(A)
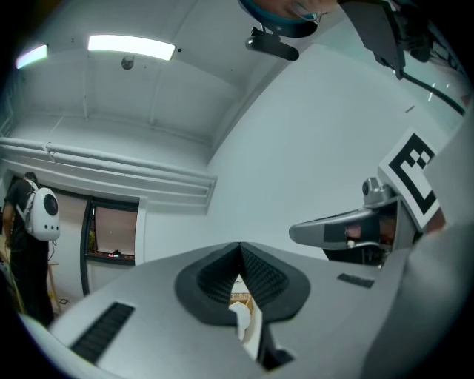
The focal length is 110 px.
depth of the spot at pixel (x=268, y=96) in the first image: 1.0 meters
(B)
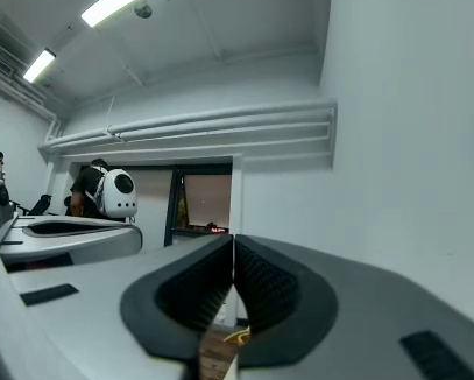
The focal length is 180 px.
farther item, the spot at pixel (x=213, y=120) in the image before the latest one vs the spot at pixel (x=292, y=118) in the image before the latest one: the spot at pixel (x=213, y=120) in the image before the latest one
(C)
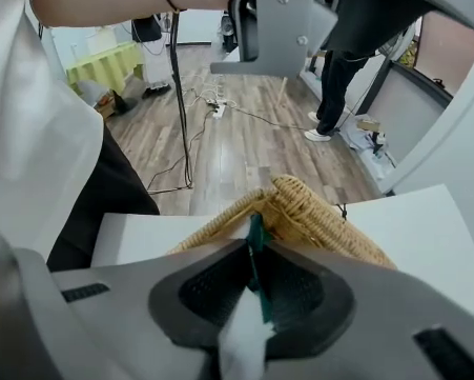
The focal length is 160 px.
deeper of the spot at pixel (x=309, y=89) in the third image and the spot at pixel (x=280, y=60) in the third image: the spot at pixel (x=309, y=89) in the third image
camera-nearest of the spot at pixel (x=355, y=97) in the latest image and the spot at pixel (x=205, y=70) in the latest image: the spot at pixel (x=355, y=97) in the latest image
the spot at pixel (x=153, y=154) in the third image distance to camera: 1.4 meters
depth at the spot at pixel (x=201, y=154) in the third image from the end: 2.0 meters
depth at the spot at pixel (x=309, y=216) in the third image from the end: 0.6 meters
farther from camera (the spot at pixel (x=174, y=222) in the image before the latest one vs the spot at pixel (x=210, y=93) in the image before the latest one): the spot at pixel (x=174, y=222) in the image before the latest one
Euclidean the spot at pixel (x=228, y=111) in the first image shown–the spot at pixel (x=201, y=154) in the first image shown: 0.9 meters
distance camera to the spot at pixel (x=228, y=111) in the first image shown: 1.8 meters
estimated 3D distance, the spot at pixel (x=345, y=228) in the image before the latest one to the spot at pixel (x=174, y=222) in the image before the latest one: 1.9 meters
